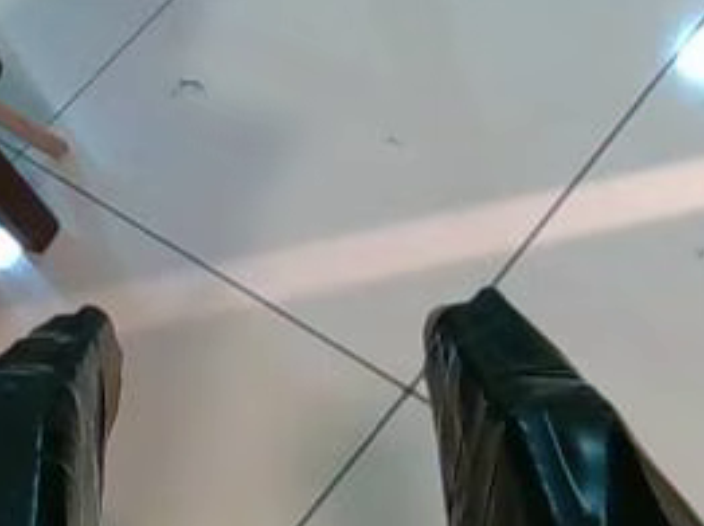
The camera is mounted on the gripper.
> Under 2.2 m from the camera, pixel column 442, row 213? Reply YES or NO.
YES
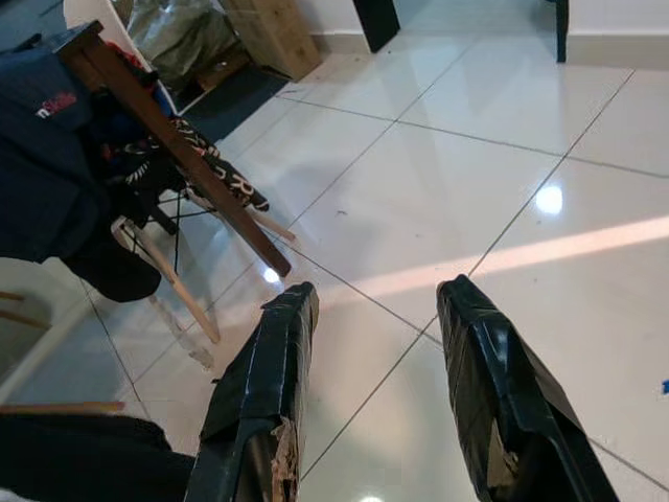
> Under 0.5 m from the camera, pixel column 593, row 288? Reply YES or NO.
NO
